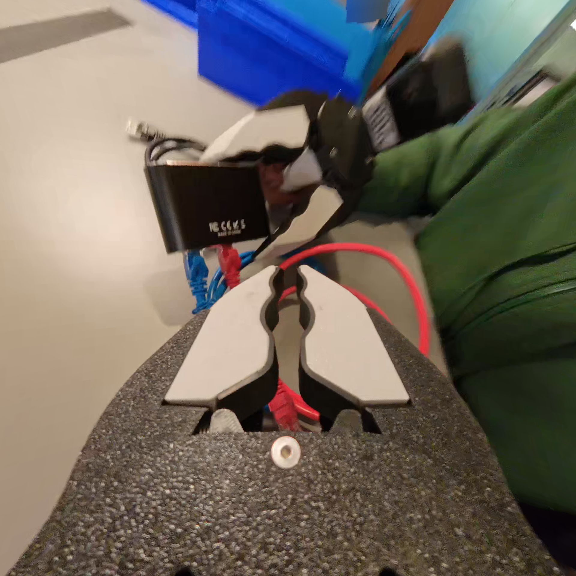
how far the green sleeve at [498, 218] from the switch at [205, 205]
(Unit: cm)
31.5 cm
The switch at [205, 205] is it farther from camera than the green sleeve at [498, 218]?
nope
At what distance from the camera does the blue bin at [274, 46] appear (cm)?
37.5 cm
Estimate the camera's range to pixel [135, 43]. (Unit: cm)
39.8 cm
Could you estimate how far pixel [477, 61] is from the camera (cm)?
274.7 cm
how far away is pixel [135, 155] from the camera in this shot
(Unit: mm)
267 mm
